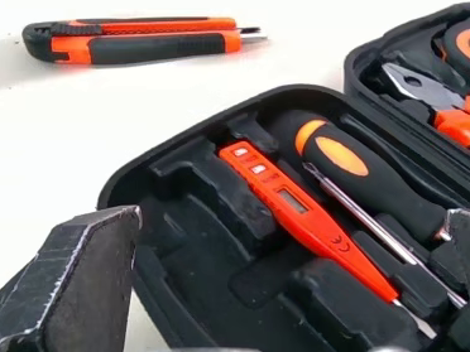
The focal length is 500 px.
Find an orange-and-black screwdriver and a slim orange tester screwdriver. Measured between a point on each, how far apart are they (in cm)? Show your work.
Orange-and-black screwdriver: pixel (365, 178), depth ≈ 22.5 cm
Slim orange tester screwdriver: pixel (289, 208), depth ≈ 21.6 cm
Offset in the image plane ≈ 3.7 cm
Depth offset = 22.5 - 21.6 = 0.9 cm
Total distance = √(offset in the image plane² + depth offset²) = √(3.7² + 0.9²) = 3.8 cm
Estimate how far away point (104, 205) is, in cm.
20.5
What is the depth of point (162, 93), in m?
0.30
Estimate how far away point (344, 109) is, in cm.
25.7
